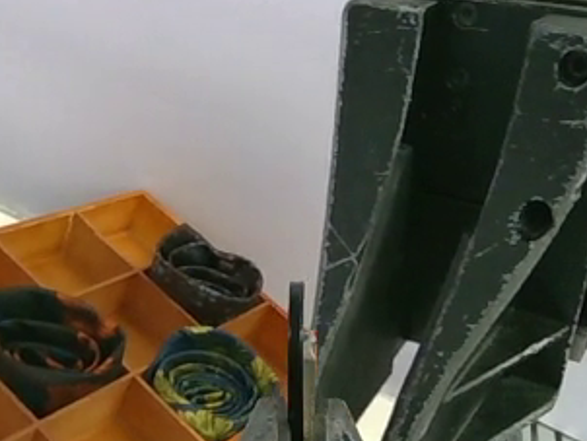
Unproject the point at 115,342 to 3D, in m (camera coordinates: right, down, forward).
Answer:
(-0.125, 0.086, 0.530)

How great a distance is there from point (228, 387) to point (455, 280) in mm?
425

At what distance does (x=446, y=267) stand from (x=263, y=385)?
384mm

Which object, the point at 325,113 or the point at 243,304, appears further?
the point at 325,113

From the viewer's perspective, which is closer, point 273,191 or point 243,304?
point 243,304

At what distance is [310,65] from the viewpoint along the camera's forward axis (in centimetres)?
65.0

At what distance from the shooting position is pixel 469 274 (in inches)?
6.64

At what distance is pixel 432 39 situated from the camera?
0.623 ft

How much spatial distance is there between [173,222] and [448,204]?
0.537 metres

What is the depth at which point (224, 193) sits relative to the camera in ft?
2.364

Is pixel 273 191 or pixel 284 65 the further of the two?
pixel 273 191

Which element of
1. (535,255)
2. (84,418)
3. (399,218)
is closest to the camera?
(535,255)

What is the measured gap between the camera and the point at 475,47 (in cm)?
18.5

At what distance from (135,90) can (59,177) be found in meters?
0.128

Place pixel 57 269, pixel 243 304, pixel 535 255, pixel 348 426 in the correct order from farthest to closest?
pixel 57 269 → pixel 243 304 → pixel 535 255 → pixel 348 426

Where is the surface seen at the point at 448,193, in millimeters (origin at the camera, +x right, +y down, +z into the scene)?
(41, -7, 202)

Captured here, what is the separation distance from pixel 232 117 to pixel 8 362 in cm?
29.9

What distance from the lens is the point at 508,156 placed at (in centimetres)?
17.0

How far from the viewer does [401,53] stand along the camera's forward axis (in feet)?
0.595

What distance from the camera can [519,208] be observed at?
0.552 ft

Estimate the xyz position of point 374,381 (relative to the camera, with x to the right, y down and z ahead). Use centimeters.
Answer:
(2.2, 4.4, 20.1)

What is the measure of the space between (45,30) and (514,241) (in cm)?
60.6

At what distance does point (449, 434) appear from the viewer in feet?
0.590
